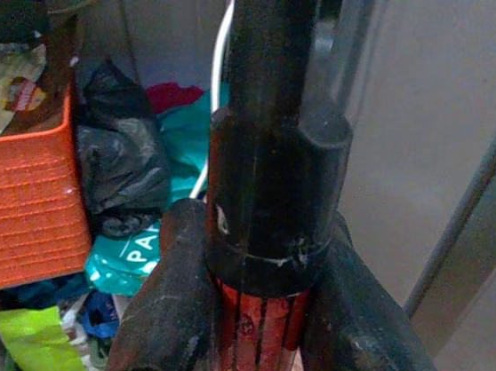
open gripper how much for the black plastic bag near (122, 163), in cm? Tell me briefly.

Something like 10.2 cm.

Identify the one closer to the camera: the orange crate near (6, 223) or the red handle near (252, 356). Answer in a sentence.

The nearer one is the red handle.

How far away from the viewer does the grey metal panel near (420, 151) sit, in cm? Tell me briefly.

Estimated at 39.1 cm.

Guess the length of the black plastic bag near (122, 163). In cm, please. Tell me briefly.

About 23.1 cm, I think.

